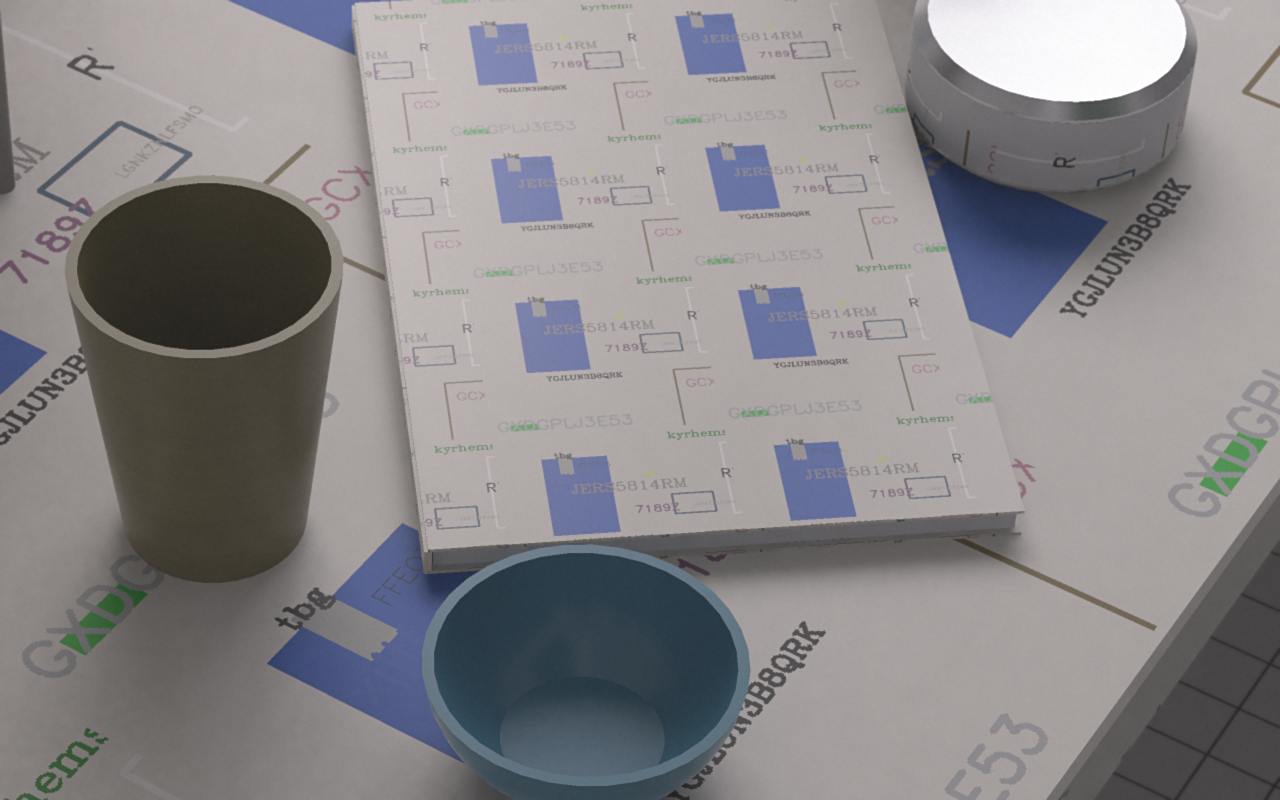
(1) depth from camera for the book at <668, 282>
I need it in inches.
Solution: About 43.3 in from the camera.
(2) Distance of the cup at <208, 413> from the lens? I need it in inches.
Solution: About 38.0 in from the camera.
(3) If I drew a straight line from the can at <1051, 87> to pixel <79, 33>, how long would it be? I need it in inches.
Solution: My estimate is 11.7 in.
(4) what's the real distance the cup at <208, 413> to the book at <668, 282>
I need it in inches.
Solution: 7.1 in
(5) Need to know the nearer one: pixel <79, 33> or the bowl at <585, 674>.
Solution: the bowl at <585, 674>
